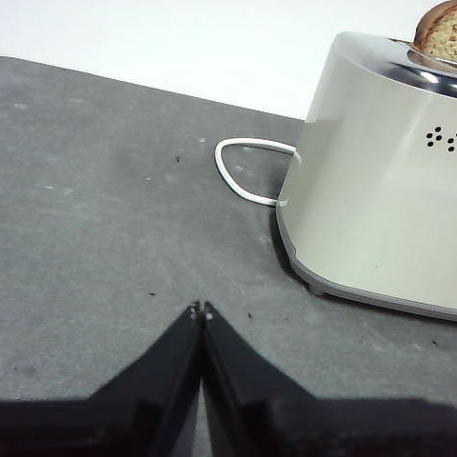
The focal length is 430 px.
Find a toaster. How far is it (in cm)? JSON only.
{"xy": [387, 204], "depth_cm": 29.0}
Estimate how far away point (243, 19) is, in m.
0.678
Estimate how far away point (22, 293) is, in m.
0.290
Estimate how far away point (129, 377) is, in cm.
8.7
